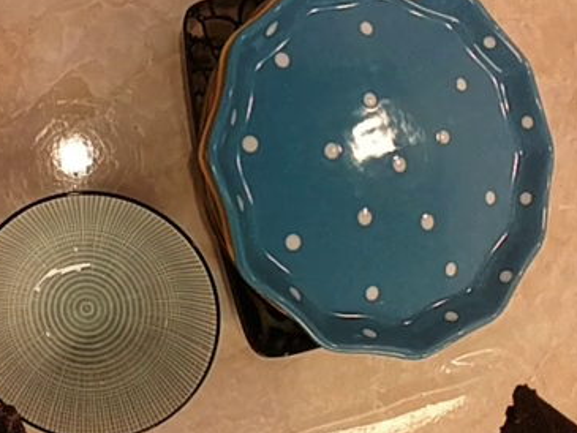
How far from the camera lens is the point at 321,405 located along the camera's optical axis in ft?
1.073

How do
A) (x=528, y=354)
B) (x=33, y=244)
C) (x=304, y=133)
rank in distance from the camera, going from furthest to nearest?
(x=528, y=354), (x=304, y=133), (x=33, y=244)

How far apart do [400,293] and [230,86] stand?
131 mm

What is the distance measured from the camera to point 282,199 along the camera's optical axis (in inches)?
9.90

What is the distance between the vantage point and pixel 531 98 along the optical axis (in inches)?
11.56

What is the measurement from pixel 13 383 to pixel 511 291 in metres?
0.250

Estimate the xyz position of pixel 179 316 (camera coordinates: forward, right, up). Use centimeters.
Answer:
(25.0, -4.9, -4.6)

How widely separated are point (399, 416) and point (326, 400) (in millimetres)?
56

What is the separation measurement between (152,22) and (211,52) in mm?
41

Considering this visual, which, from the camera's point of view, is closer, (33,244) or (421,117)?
(33,244)

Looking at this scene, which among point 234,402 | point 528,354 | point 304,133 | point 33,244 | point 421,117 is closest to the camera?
point 33,244

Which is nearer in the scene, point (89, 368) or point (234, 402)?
point (89, 368)

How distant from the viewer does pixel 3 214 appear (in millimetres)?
263

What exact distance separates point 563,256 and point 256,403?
0.250m

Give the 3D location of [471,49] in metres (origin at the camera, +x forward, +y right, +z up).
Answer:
(0.291, 0.103, 0.091)

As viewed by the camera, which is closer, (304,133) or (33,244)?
(33,244)

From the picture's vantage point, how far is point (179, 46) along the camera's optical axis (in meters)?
0.289

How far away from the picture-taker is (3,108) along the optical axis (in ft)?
0.852

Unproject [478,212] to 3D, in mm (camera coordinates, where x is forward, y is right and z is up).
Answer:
(292, 103, 1)

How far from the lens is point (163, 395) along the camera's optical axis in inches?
9.50

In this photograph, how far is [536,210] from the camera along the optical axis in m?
0.295

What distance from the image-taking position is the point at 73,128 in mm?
273

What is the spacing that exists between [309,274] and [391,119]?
0.286ft
